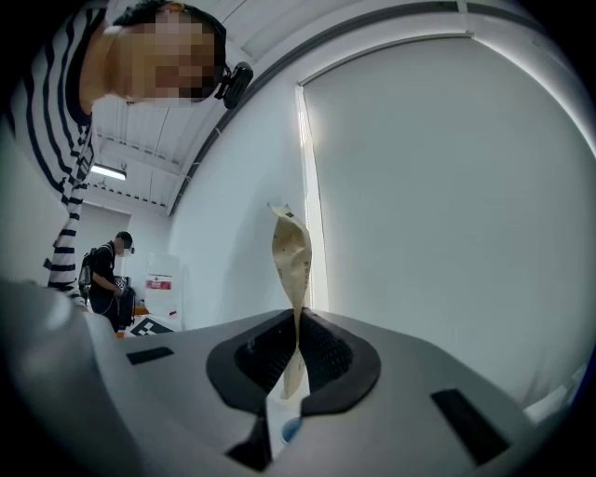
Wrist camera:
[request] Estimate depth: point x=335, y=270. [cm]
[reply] 38.3cm
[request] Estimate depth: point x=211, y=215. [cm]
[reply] 67.4cm
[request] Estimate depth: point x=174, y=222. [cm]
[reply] 181.8cm
